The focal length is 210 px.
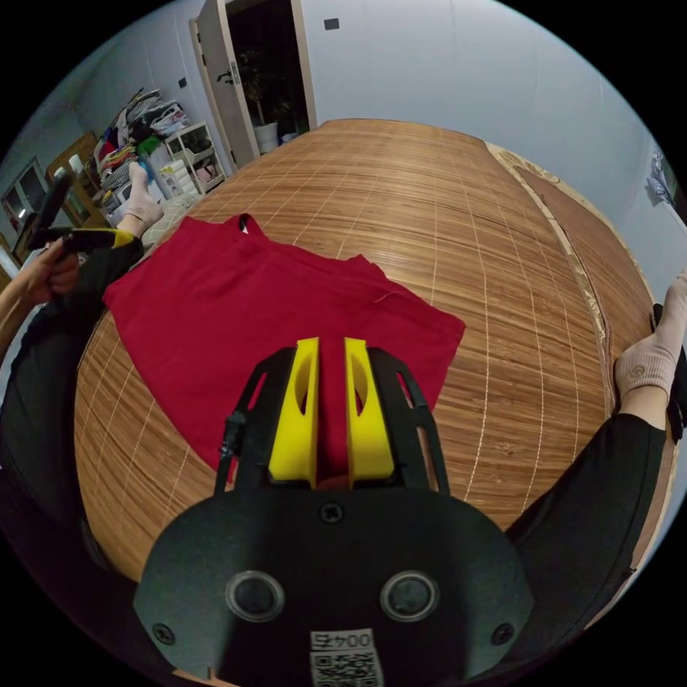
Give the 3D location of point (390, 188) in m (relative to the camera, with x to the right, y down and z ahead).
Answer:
(0.076, -0.245, 0.283)

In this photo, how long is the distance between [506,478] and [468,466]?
3.8 centimetres

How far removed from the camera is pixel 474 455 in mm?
123

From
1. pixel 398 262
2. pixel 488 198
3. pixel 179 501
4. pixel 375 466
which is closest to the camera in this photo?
pixel 375 466

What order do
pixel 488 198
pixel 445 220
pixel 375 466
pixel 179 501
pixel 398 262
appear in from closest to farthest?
pixel 375 466 < pixel 179 501 < pixel 398 262 < pixel 445 220 < pixel 488 198

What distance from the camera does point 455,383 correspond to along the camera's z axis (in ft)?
0.483

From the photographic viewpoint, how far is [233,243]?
225mm

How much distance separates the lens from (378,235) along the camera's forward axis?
8.90 inches

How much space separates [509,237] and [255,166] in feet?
1.770

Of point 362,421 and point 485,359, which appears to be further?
point 485,359

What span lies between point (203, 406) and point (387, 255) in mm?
223

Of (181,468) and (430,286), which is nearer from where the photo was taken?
(181,468)

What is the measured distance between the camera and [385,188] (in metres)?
0.284

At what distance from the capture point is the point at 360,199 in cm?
26.8

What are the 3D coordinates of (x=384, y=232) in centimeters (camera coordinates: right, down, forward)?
(4.8, -13.0, 22.9)

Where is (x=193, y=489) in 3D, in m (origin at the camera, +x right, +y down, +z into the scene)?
(-0.118, 0.114, 0.117)

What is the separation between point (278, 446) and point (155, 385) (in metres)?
0.183

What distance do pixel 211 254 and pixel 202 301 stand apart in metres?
0.075

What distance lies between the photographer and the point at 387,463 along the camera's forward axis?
2.41 inches

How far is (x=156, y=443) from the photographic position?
0.131m

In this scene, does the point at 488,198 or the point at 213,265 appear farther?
the point at 488,198

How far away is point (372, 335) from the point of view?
0.531 feet

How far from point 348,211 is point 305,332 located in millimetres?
190
